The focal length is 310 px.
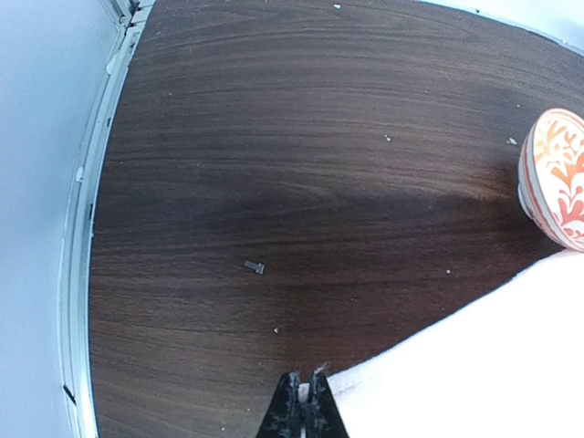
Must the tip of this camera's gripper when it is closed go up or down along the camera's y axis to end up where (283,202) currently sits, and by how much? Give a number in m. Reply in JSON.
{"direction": "up", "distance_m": 0.071}

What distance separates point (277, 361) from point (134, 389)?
0.376ft

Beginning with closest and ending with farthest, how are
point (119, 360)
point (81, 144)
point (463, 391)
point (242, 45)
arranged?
point (463, 391) → point (119, 360) → point (242, 45) → point (81, 144)

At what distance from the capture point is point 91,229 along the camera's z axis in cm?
21.0

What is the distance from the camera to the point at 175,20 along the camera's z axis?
24.8cm

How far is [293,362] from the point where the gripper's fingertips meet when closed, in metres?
0.108

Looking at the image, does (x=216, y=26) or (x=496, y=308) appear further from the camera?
(x=216, y=26)

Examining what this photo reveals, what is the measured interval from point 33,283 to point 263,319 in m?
0.222

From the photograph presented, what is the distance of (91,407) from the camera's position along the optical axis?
0.602 feet

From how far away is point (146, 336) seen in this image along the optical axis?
0.641 feet

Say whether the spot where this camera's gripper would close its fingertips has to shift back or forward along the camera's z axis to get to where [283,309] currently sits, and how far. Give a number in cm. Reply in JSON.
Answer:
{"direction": "forward", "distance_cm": 10.8}

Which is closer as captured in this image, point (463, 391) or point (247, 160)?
point (463, 391)

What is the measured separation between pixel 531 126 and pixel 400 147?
155 millimetres

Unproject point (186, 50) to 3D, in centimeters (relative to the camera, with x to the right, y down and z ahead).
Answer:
(-10.5, -16.5, 24.0)

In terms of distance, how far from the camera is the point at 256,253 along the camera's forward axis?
0.208m

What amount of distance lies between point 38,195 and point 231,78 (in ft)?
0.691

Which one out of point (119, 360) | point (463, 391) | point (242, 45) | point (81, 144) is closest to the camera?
point (463, 391)

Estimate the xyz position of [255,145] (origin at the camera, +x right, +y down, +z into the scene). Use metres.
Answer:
(-0.033, -0.062, 0.222)

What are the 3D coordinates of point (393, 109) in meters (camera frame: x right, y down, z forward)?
(0.076, -0.097, 0.229)

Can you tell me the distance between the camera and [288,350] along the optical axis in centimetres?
19.6

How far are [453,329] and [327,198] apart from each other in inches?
4.75

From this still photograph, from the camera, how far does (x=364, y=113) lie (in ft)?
0.747

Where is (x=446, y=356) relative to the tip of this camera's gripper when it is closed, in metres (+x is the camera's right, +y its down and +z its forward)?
(0.082, 0.019, 0.057)

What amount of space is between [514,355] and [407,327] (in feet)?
0.260

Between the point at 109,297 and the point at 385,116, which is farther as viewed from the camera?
the point at 385,116

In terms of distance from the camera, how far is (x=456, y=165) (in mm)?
221

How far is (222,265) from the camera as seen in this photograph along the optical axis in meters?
0.206
